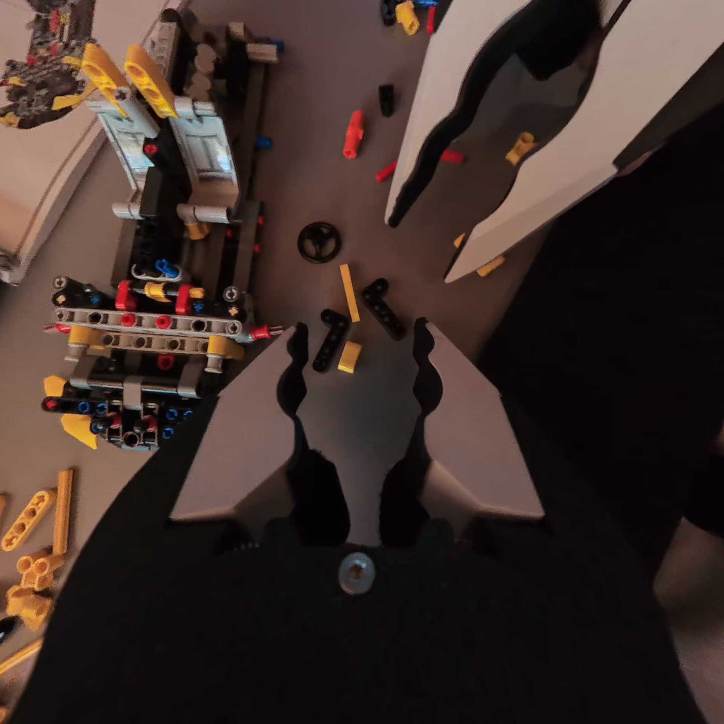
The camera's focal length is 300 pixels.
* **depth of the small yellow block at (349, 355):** 15.1 cm.
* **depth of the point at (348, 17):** 18.6 cm.
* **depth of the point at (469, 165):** 17.0 cm.
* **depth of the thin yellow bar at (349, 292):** 15.5 cm.
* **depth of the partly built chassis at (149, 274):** 13.6 cm.
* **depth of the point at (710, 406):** 12.9 cm.
